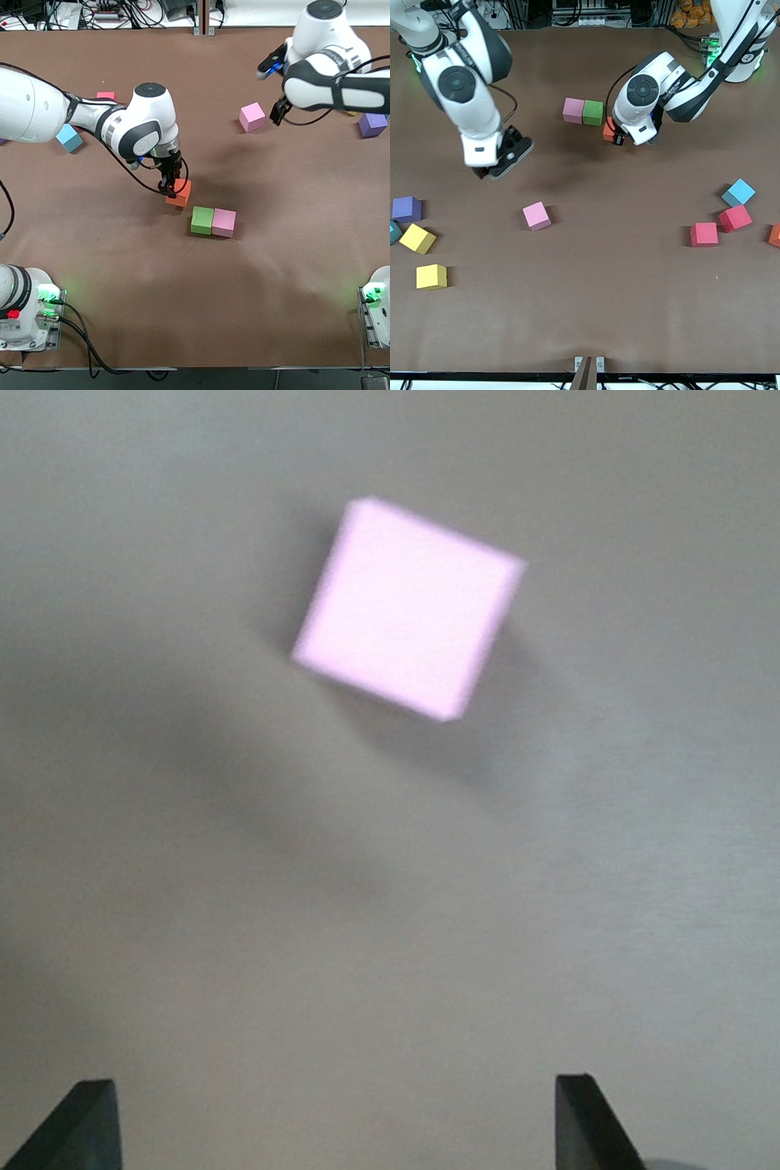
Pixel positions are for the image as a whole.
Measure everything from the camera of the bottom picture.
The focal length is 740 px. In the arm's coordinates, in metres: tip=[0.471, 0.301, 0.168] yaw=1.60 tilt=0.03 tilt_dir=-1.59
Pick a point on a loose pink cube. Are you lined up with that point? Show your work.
Loose pink cube: at (411, 608)
Where the gripper would land: (371, 905)
Error right in the image: about 0.019 m
Error up in the image: about 0.122 m
Image right, in the arm's axes = (cos(yaw), sin(yaw)) = (cos(1.60), sin(1.60)) = (-0.029, 1.000)
Image up, in the arm's axes = (-sin(yaw), cos(yaw)) = (-1.000, -0.029)
Move = error right * image right + error up * image up = 0.019 * (-0.029, 1.000) + 0.122 * (-1.000, -0.029) = (-0.123, 0.015) m
Target = tip + move = (0.471, 0.301) + (-0.123, 0.015) = (0.348, 0.316) m
Distance to move = sqrt((-0.123)^2 + 0.015^2) = 0.124 m
Lined up (within 0.02 m)? 0.124 >= 0.02, so no
